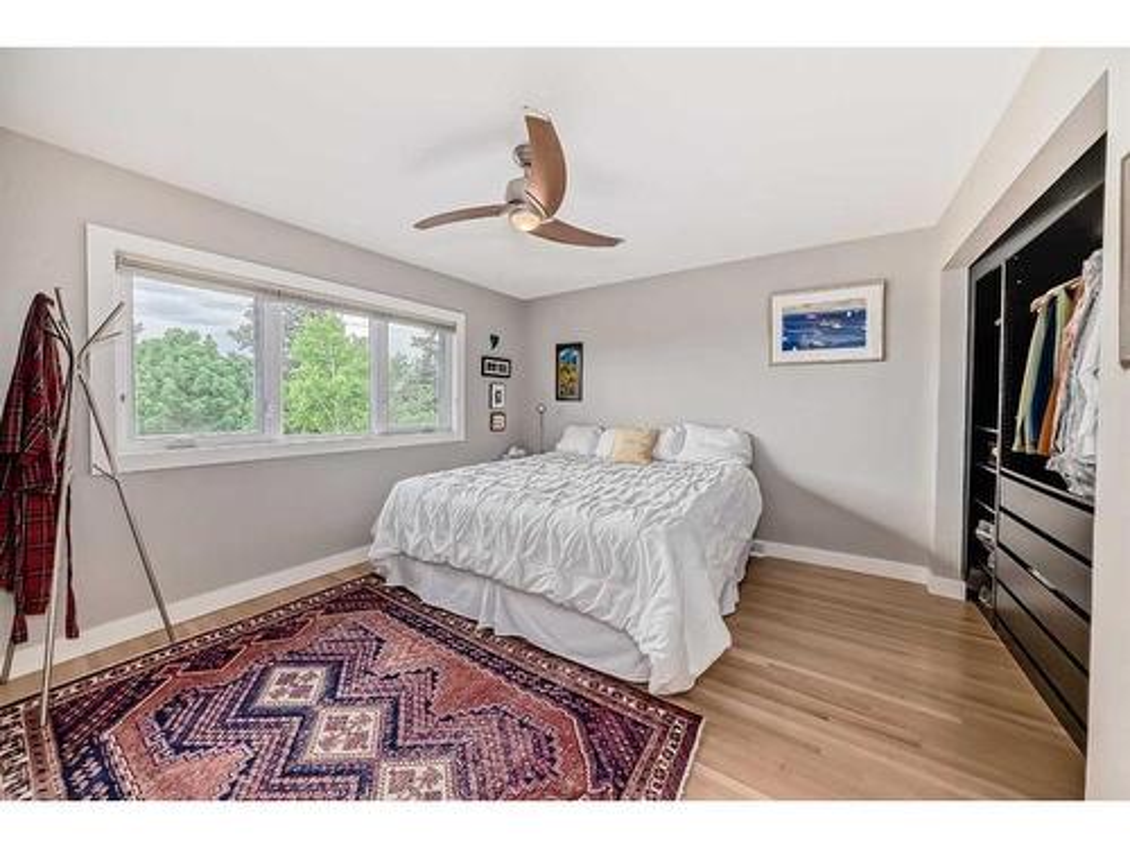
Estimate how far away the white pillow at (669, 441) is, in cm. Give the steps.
Opposite edges: (669, 426), (669, 461)
Physical size ≈ 28.8 cm
Apparent size = 461 − 426 = 35 px
Focal length ≈ 460 px
Distance = focal length × physical size / apparent size = 460 × 28.8 / 35 = 378.5 cm
